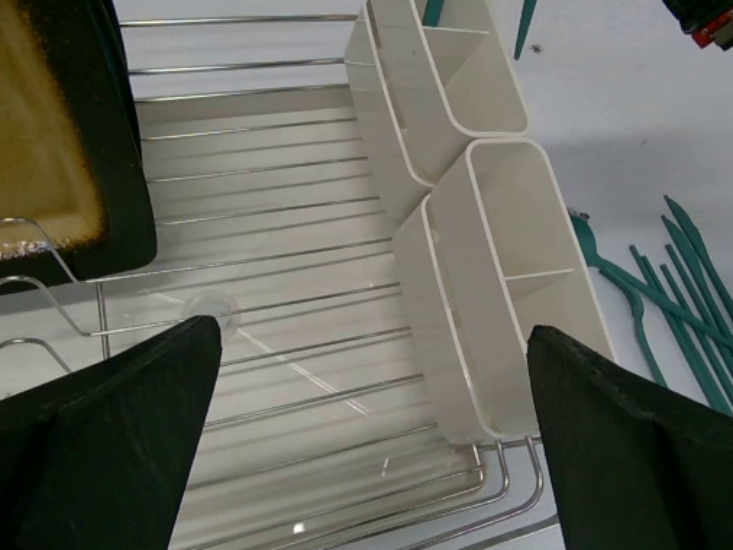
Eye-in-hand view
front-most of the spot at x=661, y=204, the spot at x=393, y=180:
The spot at x=393, y=180.
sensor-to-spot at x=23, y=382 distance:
13 inches.
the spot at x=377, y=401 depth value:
14 inches.
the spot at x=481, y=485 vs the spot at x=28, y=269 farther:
The spot at x=481, y=485.
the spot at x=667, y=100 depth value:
21 inches.
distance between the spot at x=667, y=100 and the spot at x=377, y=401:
16 inches.
